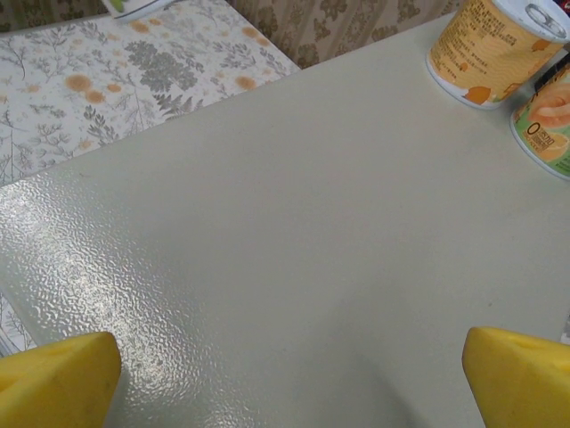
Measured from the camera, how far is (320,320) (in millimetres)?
140

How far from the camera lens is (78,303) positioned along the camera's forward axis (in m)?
0.116

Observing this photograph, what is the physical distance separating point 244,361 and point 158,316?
0.035 m

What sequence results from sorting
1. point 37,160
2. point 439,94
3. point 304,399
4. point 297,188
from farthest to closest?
point 37,160 → point 439,94 → point 297,188 → point 304,399

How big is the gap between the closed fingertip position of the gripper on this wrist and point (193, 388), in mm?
44

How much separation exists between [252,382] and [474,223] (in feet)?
0.502

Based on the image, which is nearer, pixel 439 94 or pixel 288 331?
pixel 288 331

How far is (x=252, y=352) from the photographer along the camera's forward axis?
4.95 inches

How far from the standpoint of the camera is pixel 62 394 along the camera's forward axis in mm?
72

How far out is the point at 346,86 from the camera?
22.9cm

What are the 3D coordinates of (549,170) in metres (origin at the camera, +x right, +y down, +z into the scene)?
(0.193, -0.032, 0.252)

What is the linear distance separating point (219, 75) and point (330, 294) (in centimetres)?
66.5

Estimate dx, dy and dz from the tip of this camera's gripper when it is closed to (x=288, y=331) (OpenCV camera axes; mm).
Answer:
(-1, 10, 41)

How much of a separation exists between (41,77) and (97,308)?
63.3 centimetres

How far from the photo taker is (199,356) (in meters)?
0.120

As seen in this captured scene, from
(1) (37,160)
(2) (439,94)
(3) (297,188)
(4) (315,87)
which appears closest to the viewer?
(3) (297,188)

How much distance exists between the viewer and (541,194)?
23.5 centimetres

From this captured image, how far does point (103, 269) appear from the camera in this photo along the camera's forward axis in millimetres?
124

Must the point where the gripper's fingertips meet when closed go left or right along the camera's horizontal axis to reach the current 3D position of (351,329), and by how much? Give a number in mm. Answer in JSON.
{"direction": "right", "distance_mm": 25}

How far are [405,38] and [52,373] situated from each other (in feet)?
1.039

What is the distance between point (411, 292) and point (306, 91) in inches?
5.16

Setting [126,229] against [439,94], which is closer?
[126,229]

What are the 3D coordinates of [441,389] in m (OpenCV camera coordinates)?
(0.063, 0.072, 0.141)

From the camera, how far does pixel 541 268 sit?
19.8cm

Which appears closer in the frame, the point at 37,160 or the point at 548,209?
the point at 548,209

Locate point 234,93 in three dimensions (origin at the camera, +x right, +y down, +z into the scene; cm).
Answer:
(-10.6, -24.2, 69.8)

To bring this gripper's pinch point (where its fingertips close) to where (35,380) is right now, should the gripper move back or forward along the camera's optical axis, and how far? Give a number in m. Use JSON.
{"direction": "back", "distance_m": 0.027}
